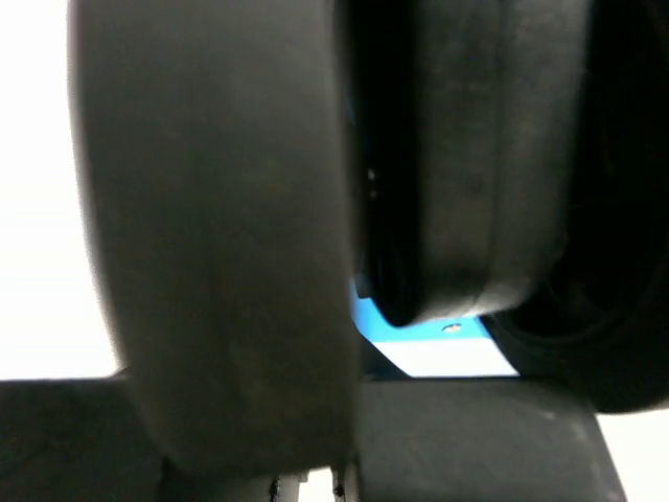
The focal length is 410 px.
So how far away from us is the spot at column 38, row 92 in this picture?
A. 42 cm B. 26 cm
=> B
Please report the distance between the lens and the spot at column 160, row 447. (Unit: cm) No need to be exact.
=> 4 cm
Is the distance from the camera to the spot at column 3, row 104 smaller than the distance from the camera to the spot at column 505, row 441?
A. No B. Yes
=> A
